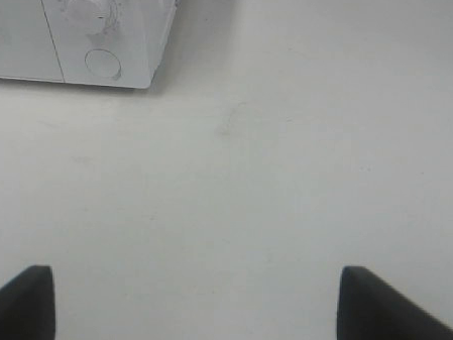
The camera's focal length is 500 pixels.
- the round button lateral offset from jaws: Left 86mm.
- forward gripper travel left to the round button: 416mm.
